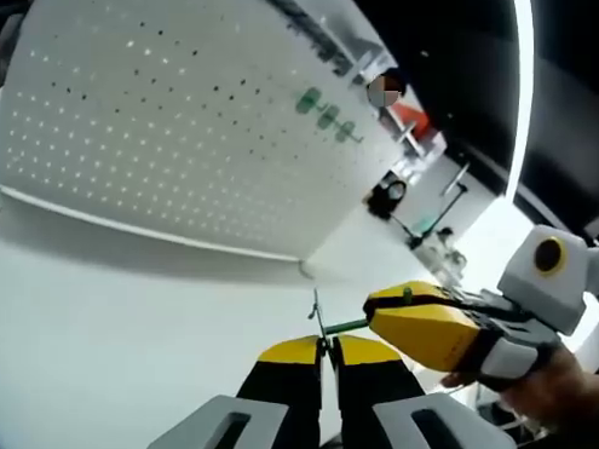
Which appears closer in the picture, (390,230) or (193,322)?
(193,322)

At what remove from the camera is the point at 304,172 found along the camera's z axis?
453 millimetres

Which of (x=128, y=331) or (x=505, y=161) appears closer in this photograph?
(x=128, y=331)

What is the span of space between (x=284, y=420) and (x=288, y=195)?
0.439 meters

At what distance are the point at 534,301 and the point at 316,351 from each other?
150mm

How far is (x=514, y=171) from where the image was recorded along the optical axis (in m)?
3.088

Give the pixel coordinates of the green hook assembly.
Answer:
[318, 322]

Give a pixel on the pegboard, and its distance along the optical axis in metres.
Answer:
(163, 114), 0.267 metres

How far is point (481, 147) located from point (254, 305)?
196.45 inches

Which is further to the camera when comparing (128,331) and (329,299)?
(329,299)

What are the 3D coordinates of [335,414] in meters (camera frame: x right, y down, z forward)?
(0.048, 0.300, 0.322)

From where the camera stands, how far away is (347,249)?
0.972 m

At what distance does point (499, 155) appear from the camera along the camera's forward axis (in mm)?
3457

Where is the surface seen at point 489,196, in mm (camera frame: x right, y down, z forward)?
(4139, -582, 4494)

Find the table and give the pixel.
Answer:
(92,306)

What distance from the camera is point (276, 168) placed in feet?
1.374

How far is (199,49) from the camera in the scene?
0.758 ft

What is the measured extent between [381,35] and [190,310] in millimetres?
3776

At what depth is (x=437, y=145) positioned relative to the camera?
463.7 centimetres

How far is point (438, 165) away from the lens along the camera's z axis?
5.019 m
